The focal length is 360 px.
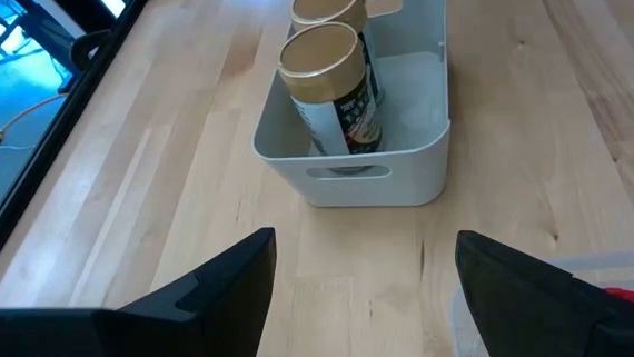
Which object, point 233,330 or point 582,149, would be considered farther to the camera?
point 582,149

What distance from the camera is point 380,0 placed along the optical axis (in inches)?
15.66

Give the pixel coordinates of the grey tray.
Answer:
(412, 147)

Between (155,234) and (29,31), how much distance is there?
290.3 centimetres

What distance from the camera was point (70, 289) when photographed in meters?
0.36

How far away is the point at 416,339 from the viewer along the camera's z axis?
23.1 centimetres

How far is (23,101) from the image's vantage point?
9.288 ft

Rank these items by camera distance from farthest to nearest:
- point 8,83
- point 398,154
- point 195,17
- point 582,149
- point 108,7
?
point 8,83, point 108,7, point 195,17, point 582,149, point 398,154

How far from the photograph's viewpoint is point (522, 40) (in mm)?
341

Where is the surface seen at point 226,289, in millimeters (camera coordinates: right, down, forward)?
(-18, 22, 70)

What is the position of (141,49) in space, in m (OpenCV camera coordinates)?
(-0.289, -0.213, 0.600)

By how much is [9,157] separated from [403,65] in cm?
297.9

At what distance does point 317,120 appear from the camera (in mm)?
264

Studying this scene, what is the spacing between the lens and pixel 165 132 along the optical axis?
450mm

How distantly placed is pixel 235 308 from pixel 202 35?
0.56 m

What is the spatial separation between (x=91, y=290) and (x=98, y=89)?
360 mm

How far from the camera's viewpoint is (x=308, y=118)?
0.874 feet

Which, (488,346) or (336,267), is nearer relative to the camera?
(488,346)
